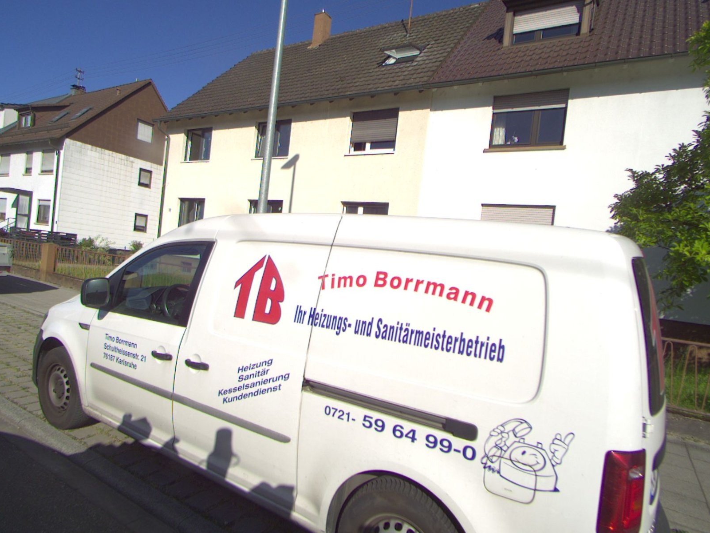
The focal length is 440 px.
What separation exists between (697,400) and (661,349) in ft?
15.7

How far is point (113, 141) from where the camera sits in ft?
82.2

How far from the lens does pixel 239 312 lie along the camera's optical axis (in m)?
2.40

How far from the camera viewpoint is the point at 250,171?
1574 centimetres

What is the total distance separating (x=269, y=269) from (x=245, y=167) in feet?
47.2

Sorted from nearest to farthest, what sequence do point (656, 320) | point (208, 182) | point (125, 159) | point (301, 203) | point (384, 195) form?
1. point (656, 320)
2. point (384, 195)
3. point (301, 203)
4. point (208, 182)
5. point (125, 159)

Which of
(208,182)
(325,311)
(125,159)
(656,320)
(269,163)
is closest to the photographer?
(656,320)

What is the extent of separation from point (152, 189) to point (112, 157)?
2993 mm

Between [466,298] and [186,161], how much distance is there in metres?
18.2

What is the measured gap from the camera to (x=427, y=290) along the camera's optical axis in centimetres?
196

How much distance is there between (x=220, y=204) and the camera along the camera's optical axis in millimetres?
16448

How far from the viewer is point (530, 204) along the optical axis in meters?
11.0

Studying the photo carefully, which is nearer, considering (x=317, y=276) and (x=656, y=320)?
(x=656, y=320)

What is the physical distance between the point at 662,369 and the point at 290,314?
157 centimetres

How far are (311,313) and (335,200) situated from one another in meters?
11.8

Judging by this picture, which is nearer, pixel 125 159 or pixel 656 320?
pixel 656 320

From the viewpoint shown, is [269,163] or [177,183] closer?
[269,163]

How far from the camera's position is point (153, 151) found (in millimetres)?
27223

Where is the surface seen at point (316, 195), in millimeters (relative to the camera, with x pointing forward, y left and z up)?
(14203, 1256, 2198)

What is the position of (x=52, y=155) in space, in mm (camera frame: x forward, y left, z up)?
(23765, 16699, 5852)

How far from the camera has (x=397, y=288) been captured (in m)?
2.03

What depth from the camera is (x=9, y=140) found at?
2628 cm

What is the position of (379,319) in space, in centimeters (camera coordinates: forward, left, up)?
(201, -11, -23)
